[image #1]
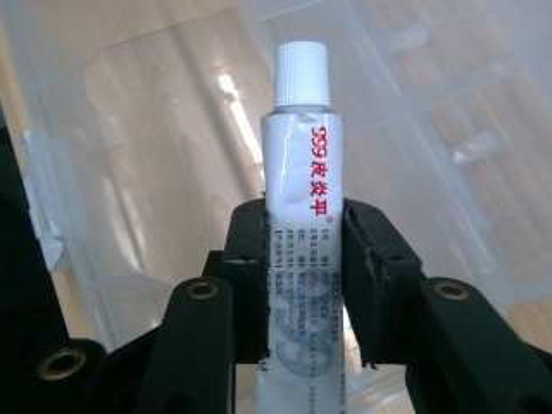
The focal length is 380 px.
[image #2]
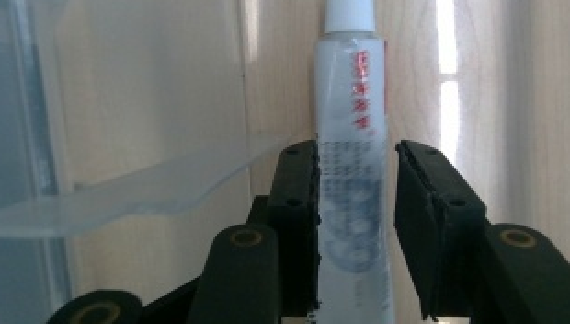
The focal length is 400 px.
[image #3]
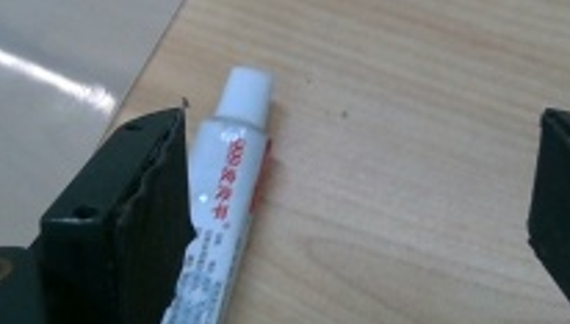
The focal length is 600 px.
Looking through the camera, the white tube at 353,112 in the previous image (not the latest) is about nine centimetres away.
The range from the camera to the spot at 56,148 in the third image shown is nineteen centimetres.
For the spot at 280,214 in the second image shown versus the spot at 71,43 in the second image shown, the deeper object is the spot at 71,43 in the second image shown.
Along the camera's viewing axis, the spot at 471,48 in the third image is nineteen centimetres out.
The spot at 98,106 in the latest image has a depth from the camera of twenty centimetres.
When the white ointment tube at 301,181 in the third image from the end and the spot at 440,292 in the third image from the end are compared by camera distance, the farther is the white ointment tube at 301,181 in the third image from the end.
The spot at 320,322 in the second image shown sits ten centimetres from the camera.
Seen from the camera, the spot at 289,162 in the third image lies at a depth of eighteen centimetres.
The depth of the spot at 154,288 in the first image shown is twenty-seven centimetres.
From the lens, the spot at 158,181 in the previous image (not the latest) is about fifteen centimetres away.
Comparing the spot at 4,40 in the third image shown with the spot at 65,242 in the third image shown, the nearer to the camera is the spot at 65,242 in the third image shown.
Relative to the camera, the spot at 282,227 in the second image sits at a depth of eight centimetres.
